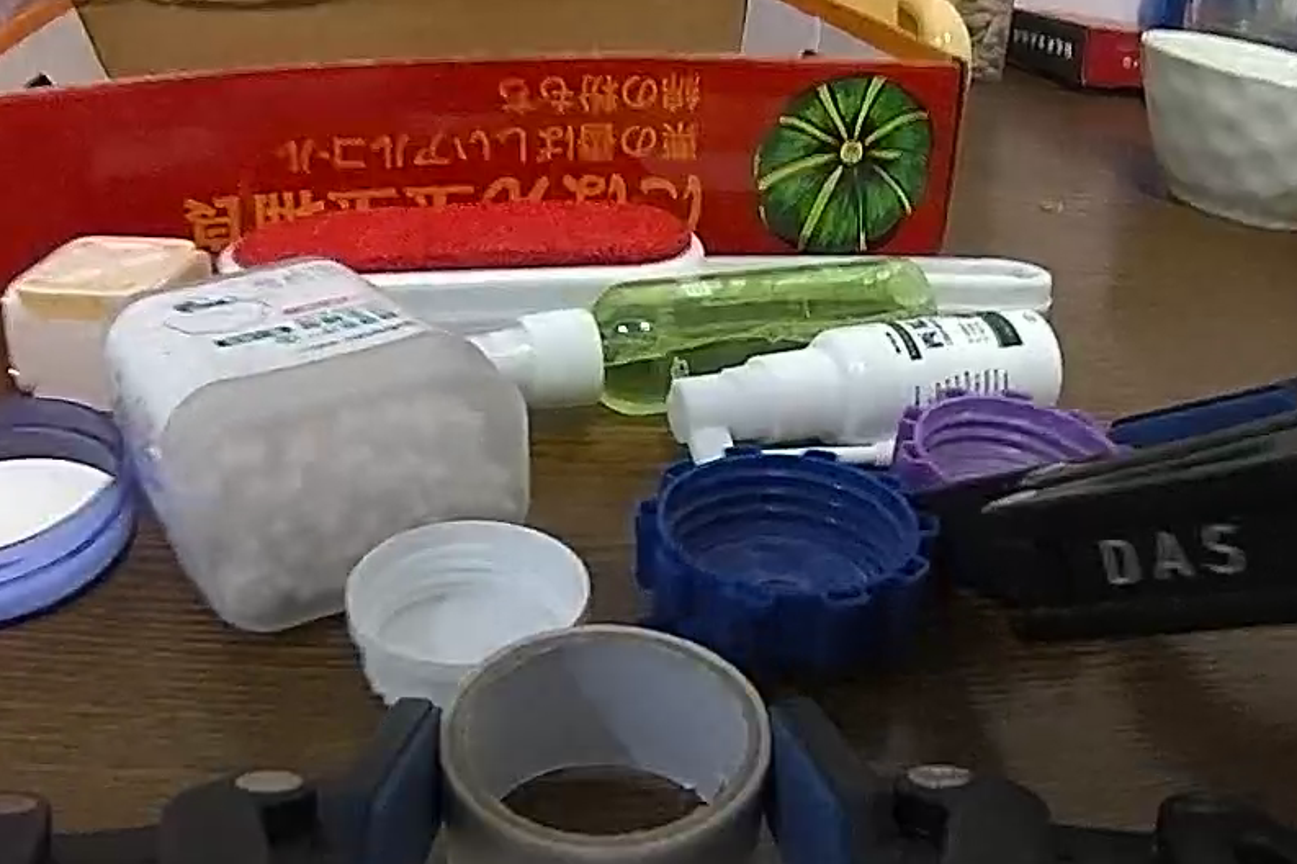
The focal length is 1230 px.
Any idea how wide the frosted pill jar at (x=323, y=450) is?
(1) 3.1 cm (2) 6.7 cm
2
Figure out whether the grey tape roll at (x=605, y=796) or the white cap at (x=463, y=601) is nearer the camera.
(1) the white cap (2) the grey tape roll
2
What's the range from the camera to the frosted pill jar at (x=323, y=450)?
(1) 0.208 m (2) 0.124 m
1
